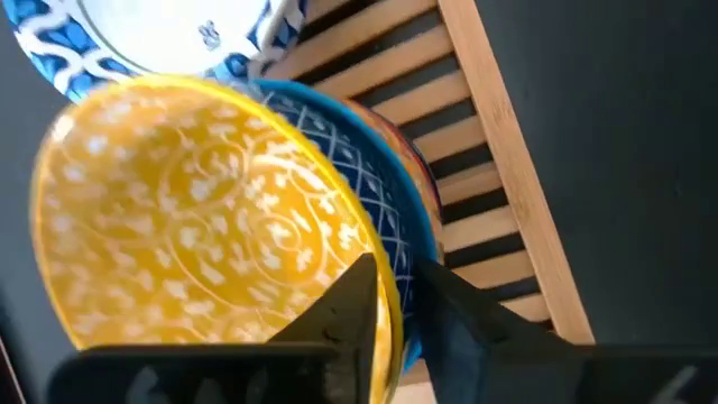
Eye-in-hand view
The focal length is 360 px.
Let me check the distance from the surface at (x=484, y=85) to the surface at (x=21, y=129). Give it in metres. About 0.362 metres
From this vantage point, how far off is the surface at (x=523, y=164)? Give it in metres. About 0.189 metres
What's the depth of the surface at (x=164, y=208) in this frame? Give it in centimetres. About 14.5 centimetres
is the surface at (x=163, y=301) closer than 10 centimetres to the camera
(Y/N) N
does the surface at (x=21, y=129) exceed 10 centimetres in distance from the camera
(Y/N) Y
